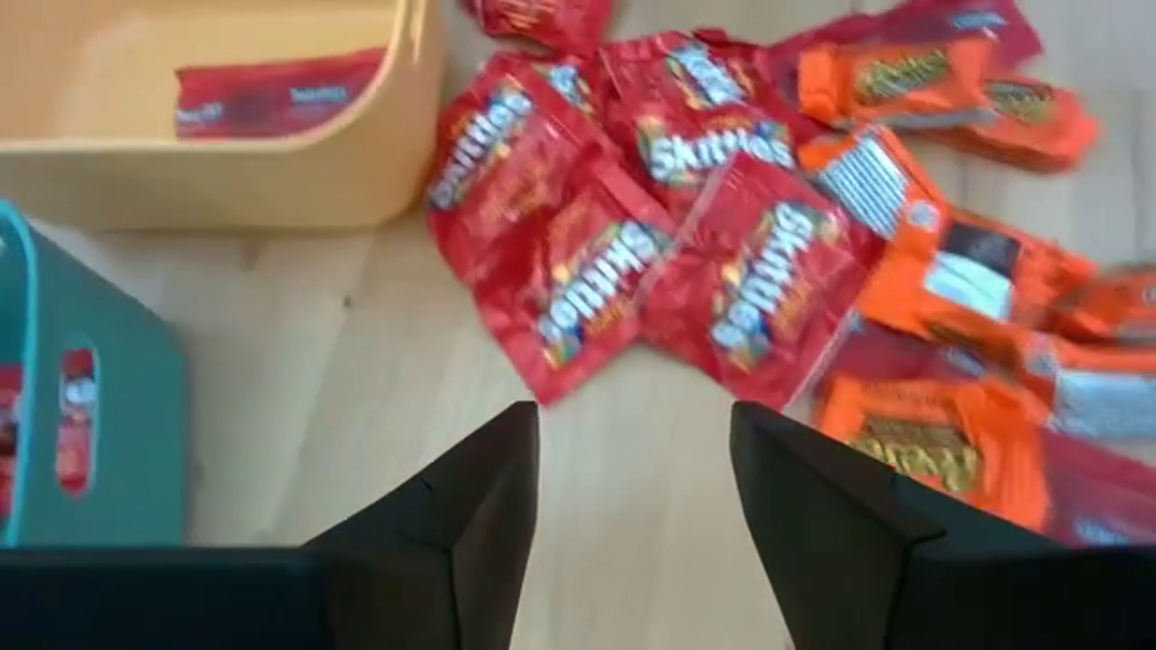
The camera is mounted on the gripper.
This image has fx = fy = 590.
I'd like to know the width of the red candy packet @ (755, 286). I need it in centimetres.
Close to 6.7 cm.
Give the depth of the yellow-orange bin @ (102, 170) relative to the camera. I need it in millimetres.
189 mm or so.
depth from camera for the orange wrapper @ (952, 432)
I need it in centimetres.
Depth: 19.5 cm.
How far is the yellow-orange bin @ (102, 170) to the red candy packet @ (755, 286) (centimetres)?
About 22.3 cm.
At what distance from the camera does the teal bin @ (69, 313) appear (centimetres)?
It's 17.3 cm away.
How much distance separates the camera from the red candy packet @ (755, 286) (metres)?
Roughly 0.210 m from the viewpoint.
